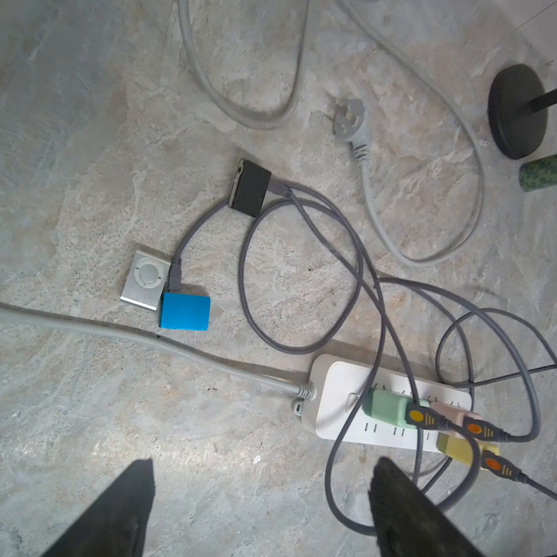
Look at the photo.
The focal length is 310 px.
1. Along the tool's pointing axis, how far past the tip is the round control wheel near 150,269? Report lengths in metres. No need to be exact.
Approx. 0.16 metres.
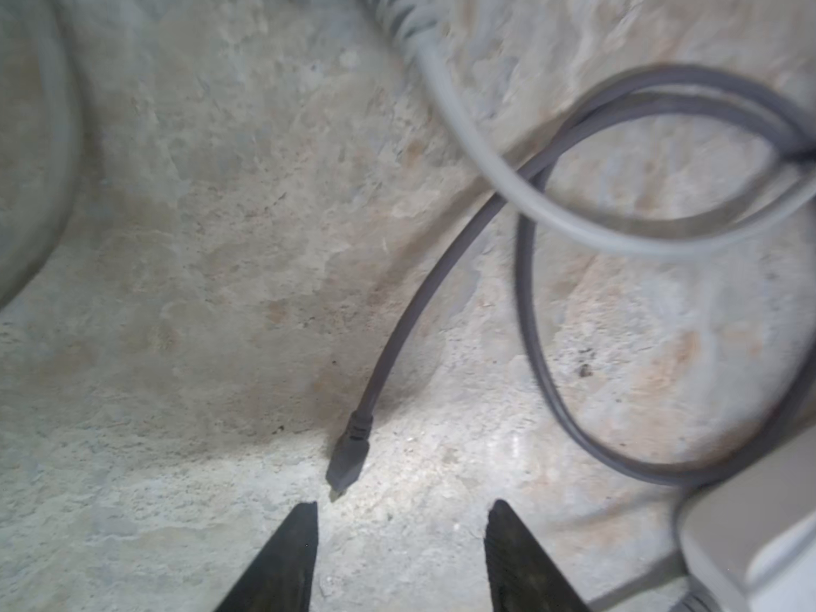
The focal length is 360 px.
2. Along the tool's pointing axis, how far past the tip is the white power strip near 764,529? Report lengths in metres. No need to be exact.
Approx. 0.02 metres.
